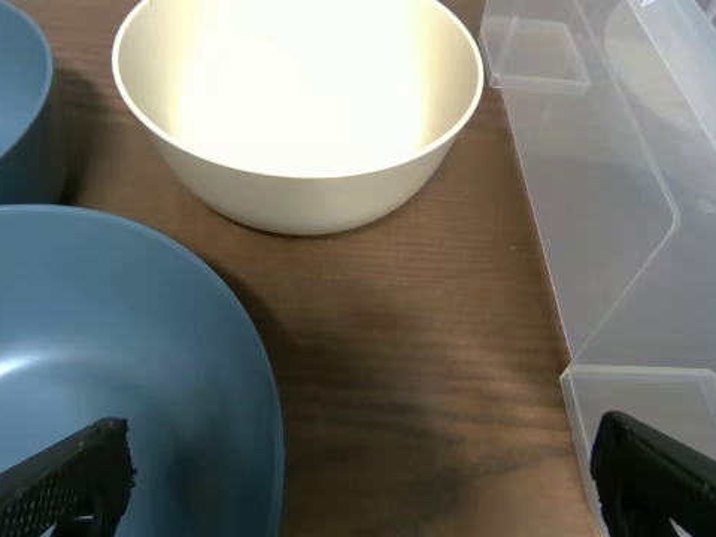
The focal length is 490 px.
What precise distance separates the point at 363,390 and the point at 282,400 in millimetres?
33

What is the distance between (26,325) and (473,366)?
0.185m

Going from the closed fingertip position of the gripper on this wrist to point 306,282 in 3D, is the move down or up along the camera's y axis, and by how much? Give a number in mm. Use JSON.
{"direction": "up", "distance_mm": 27}

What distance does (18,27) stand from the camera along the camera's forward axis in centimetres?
22.1

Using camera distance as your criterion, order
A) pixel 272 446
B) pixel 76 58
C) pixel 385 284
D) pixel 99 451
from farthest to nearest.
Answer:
1. pixel 76 58
2. pixel 385 284
3. pixel 272 446
4. pixel 99 451

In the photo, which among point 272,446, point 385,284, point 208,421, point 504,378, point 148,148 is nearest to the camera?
point 272,446

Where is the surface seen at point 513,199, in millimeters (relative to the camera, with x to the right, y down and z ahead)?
(87, -39, 271)

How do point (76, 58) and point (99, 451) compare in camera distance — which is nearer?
point (99, 451)

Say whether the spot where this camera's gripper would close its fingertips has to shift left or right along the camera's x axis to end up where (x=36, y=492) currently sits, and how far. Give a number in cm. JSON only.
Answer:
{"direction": "left", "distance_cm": 4.4}

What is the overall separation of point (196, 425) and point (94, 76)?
9.15 inches

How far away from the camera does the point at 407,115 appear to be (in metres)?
0.282

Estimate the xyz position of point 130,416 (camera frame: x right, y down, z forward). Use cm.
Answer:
(-8.7, 5.7, 18.4)

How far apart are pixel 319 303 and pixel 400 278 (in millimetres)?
41

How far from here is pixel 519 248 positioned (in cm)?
25.3

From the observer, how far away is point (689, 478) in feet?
0.226

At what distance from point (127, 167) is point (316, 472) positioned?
7.25 inches

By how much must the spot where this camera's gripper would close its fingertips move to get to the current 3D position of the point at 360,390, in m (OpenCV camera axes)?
(0.003, 0.017, 0.107)

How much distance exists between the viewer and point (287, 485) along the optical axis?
7.07 inches

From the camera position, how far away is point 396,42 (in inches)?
10.89

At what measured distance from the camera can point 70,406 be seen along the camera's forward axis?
0.185 meters

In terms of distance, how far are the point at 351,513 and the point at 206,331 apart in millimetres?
84

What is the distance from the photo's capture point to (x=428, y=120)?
26.7 centimetres

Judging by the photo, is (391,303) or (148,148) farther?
(148,148)

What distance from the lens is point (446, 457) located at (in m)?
0.191

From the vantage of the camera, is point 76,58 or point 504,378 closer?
point 504,378

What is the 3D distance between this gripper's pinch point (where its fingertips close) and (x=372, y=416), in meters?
0.105

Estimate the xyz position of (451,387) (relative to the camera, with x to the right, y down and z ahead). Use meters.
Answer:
(0.040, 0.051, 0.206)
